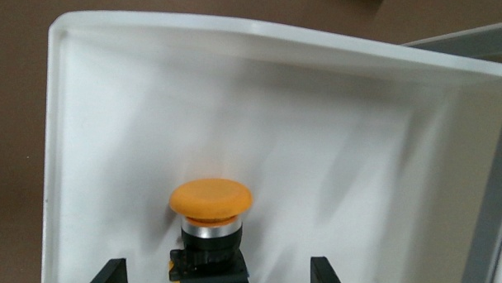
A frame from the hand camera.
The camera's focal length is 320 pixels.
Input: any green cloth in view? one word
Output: No
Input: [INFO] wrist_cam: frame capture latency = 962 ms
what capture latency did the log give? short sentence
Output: The capture latency was 962 ms.
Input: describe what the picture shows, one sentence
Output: A mushroom-shaped part with an orange cap, a silver ring and a black body is seen against the inside of a white drawer or bin, with black gripper tips at the bottom edge.
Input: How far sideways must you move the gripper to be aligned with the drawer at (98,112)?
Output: 5.6 centimeters to the left
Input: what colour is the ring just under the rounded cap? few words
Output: Silver, metallic
